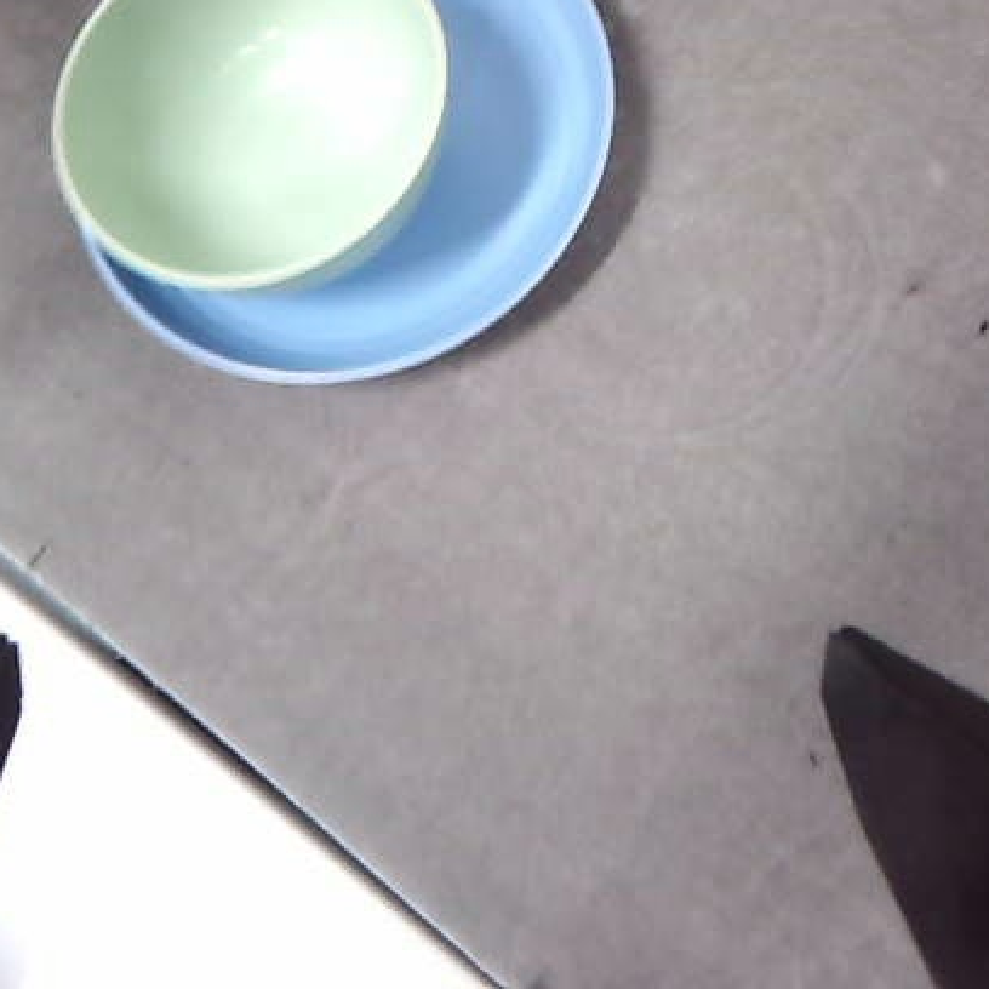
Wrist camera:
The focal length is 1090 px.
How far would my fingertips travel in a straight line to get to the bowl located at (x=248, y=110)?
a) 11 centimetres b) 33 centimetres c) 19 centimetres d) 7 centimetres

b)

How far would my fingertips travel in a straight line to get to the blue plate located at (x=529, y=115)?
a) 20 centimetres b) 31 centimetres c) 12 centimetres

b)

